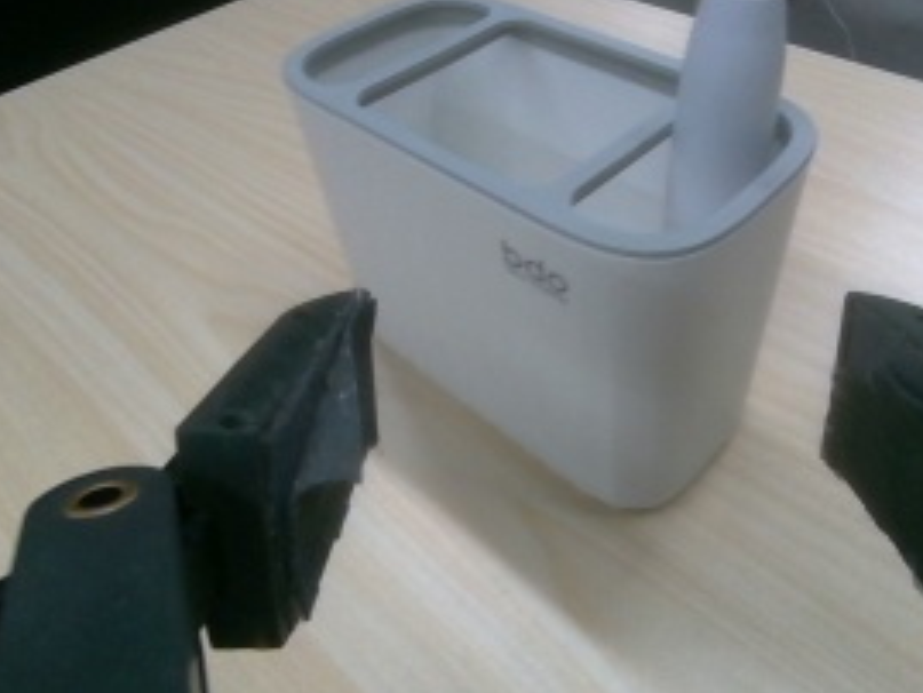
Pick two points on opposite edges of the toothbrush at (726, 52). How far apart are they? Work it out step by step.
Actual size ~ 2.1 cm
Endpoints: (686, 47), (785, 60)
Size in pixels = sqrt((785 - 686)**2 + (60 - 47)**2) = 100 px
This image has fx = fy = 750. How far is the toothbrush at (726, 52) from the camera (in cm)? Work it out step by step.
Distance from the camera = focal length * actual size / size in pixels = 750 * 2.1 / 100 = 15.8 cm
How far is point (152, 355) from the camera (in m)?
0.293
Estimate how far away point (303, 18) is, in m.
0.513
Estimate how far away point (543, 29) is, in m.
0.232
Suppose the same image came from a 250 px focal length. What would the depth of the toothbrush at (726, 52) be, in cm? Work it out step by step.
Distance from the camera = focal length * actual size / size in pixels = 250 * 2.1 / 100 = 5.2 cm
